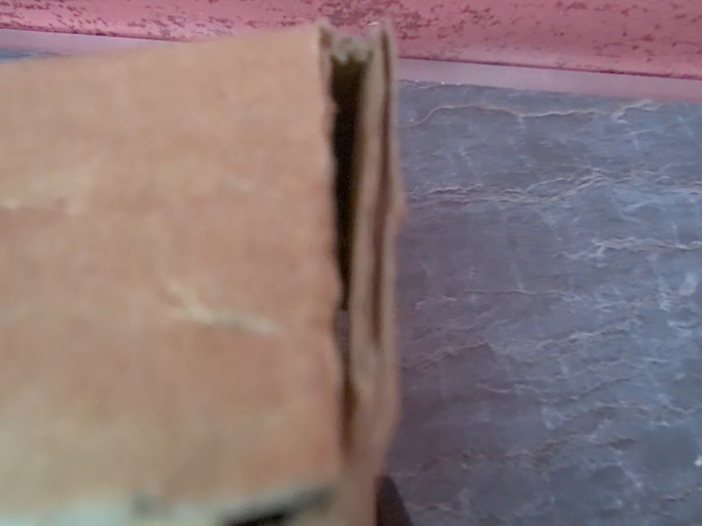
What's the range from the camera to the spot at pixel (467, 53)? About 27cm
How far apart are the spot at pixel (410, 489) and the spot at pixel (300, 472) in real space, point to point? About 11cm
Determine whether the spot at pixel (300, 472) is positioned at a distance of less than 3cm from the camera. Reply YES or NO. NO
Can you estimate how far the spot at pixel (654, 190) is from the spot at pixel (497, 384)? About 10cm
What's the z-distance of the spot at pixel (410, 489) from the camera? About 19cm
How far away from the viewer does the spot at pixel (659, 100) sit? About 25cm
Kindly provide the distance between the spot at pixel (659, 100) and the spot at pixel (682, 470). About 15cm
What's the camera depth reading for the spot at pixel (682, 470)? About 19cm
